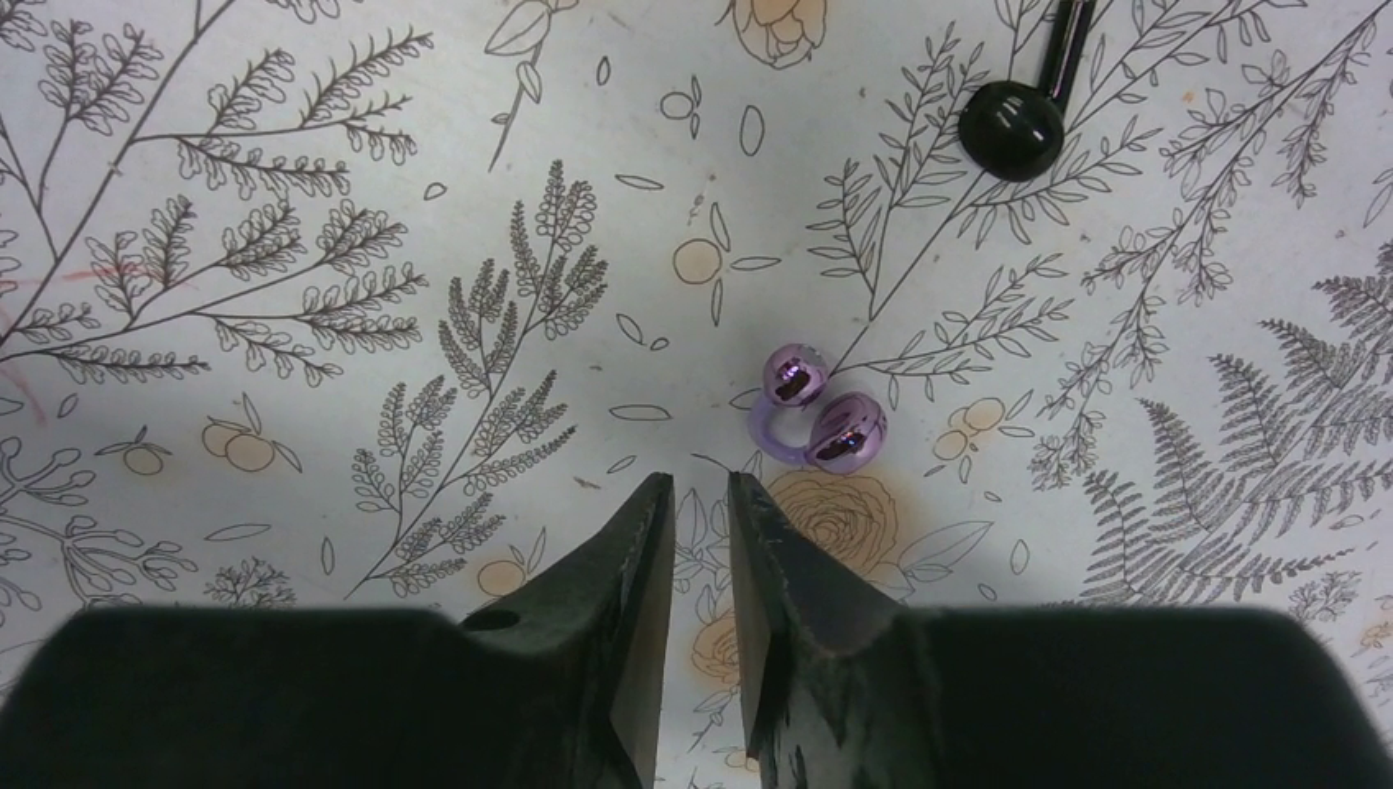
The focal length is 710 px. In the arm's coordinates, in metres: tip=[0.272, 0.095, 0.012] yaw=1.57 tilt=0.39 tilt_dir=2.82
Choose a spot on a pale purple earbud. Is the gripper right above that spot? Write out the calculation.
Pale purple earbud: at (848, 431)
Spot straight below the gripper: (693, 459)
Offset right in the picture ≈ 0.032 m
Offset up in the picture ≈ 0.011 m
Picture right, in the arm's axes = (cos(yaw), sin(yaw)) = (cos(1.57), sin(1.57)) = (0.001, 1.000)
Picture up, in the arm's axes = (-sin(yaw), cos(yaw)) = (-1.000, 0.001)
Move = offset right × picture right + offset up × picture up = 0.032 × (0.001, 1.000) + 0.011 × (-1.000, 0.001) = (-0.011, 0.032) m
New position = tip + move = (0.272, 0.095) + (-0.011, 0.032) = (0.261, 0.127) m
Distance to move = √((-0.011)² + 0.032²) = 0.034 m
Lined up (within 0.02 m)? 0.034 ≥ 0.02, so no
